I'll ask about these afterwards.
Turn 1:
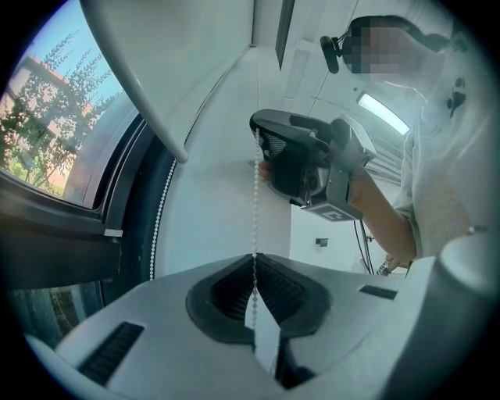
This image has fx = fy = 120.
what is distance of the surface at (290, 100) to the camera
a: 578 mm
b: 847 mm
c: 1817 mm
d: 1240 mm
d: 1240 mm
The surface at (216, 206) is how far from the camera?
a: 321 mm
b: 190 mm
b: 190 mm
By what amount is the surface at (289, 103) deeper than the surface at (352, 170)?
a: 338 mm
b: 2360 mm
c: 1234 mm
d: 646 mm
c: 1234 mm
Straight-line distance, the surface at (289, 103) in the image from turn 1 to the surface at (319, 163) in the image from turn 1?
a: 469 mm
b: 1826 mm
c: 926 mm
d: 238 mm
b: 1826 mm
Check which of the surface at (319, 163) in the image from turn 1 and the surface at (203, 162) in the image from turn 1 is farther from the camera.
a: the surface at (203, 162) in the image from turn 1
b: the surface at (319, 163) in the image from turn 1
a: the surface at (203, 162) in the image from turn 1
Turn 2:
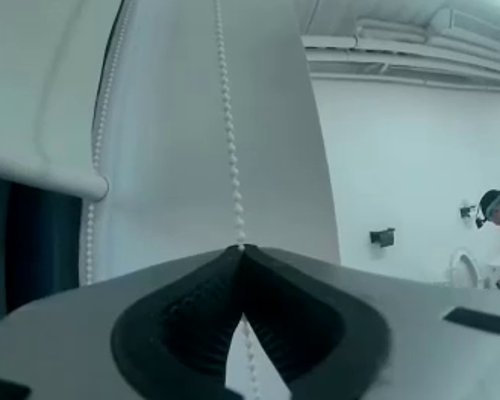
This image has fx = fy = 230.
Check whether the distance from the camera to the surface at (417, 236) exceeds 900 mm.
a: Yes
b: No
a: Yes
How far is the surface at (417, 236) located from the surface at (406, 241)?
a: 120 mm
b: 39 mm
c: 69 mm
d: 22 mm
a: 120 mm
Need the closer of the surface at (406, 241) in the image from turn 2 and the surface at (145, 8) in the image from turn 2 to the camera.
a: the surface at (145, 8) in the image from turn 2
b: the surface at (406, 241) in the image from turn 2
a: the surface at (145, 8) in the image from turn 2
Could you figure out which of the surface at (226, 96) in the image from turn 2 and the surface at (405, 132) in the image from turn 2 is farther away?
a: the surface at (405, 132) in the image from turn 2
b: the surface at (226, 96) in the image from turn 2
a: the surface at (405, 132) in the image from turn 2
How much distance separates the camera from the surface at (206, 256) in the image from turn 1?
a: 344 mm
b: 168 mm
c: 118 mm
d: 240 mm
b: 168 mm
